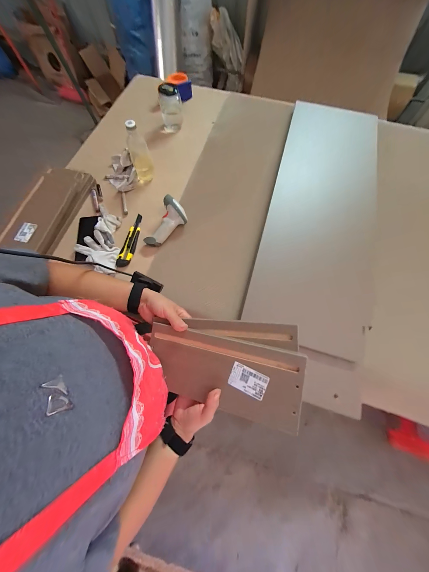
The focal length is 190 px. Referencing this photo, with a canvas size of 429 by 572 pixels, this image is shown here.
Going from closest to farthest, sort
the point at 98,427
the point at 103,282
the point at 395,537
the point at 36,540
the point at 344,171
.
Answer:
1. the point at 36,540
2. the point at 98,427
3. the point at 103,282
4. the point at 344,171
5. the point at 395,537

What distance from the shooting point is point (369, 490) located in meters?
1.024

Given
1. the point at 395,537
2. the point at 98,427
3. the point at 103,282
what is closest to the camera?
the point at 98,427

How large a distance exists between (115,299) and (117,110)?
895 millimetres

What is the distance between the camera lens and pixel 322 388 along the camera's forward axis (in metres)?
0.462

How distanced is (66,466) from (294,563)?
5.389ft

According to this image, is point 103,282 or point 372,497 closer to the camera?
point 103,282

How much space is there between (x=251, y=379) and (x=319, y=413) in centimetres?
116.3

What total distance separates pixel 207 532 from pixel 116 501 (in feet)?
3.840

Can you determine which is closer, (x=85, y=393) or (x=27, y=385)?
(x=27, y=385)

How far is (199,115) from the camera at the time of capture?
0.810 metres

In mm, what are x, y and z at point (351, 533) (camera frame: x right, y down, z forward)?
(778, 1404, 1074)

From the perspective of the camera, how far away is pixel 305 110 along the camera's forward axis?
0.761 m

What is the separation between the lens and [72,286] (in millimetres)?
355

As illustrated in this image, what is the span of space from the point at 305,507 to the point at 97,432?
57.61 inches

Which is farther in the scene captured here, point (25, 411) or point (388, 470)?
point (388, 470)

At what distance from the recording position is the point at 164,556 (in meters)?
0.895

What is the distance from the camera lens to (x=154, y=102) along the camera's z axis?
80.8cm

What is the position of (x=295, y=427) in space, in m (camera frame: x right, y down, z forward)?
(0.123, 0.215, 0.288)

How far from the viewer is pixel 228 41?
1.645m

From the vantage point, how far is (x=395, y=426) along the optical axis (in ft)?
3.469

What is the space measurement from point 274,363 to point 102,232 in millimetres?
599

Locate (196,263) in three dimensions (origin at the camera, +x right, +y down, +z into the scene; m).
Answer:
(-0.062, -0.076, 0.645)
